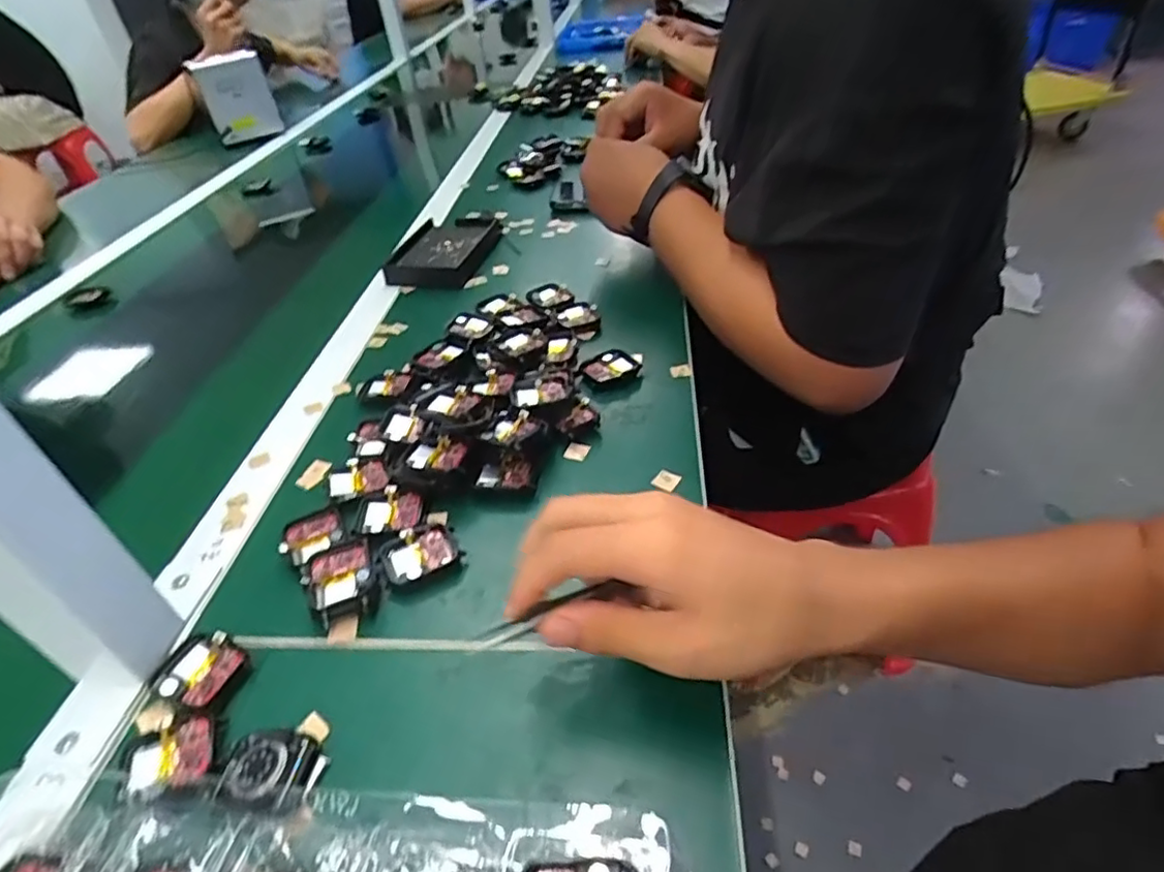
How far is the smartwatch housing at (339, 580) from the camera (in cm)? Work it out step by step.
Edges: (366, 539), (314, 610)
Actual size: about 5.1 cm
Size in the image = sqrt((366 - 314)^2 + (610 - 539)^2) = 88 px
Focal length: about 640 px
Depth = focal length * actual size / size in the image = 640 * 5.1 / 88 = 37.1 cm
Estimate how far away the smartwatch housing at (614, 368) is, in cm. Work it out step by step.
Edges: (580, 376), (641, 356)
Actual size: about 5.4 cm
Size in the image = sqrt((641 - 580)^2 + (376 - 356)^2) = 64 px
Depth = focal length * actual size / size in the image = 640 * 5.4 / 64 = 54.0 cm
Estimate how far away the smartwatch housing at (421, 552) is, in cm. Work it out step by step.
Edges: (384, 572), (454, 536)
Actual size: about 4.8 cm
Size in the image = sqrt((454 - 384)^2 + (572 - 536)^2) = 79 px
Depth = focal length * actual size / size in the image = 640 * 4.8 / 79 = 38.9 cm
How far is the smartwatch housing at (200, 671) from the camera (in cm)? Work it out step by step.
Edges: (230, 635), (175, 705)
Actual size: about 4.7 cm
Size in the image = sqrt((230 - 175)^2 + (705 - 635)^2) = 89 px
Depth = focal length * actual size / size in the image = 640 * 4.7 / 89 = 33.8 cm
